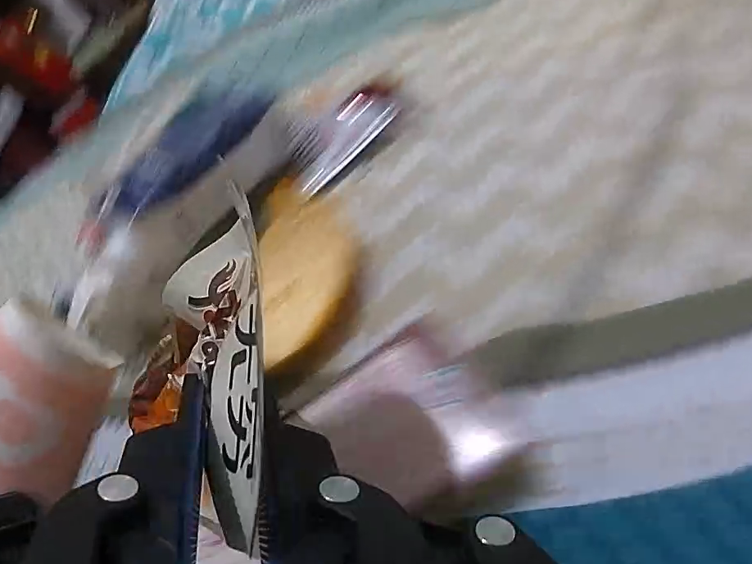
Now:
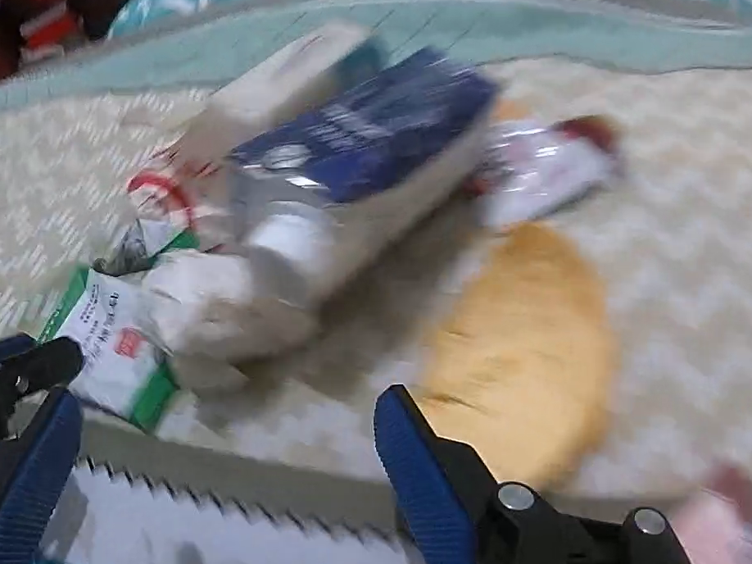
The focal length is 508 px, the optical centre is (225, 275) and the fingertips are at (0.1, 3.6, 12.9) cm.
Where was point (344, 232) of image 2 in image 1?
[154, 232]
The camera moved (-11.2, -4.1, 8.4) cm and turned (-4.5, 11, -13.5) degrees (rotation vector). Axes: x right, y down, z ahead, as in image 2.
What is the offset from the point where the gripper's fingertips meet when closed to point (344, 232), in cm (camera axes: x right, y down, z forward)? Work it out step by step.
Match in image 1: (154, 232)
Lens distortion: small
Without the rotation = (154, 232) rotated by (4.5, -11, 13.5) degrees = (68, 161)
Disparity in x = 68 − 344 = -276 px
Pixels from centre = 68 − 225 = -157 px
Depth = (focal length × move right − pixels from centre × move ahead) / disparity = (508 × (-11.2) − (-157) × 8.4) / (-276) = (-5689.6 − (-1318.8)) / (-276) = -4370.8 / (-276) = 15.8 cm
Right of the camera = (x − centre x) × depth / focal length = (344 − 225) × 15.8 / 508 = 3.7 cm
Down from the camera = (y − centre y) × depth / focal length = (232 − 275) × 15.8 / 508 = -1.3 cm
From the fingertips = (right, down, depth) − fingertips = (3.7, -1.3, 15.8) − (0.1, 3.6, 12.9) = (3.6, -4.9, 2.9) cm
Would the fingertips close on that exact spot? no
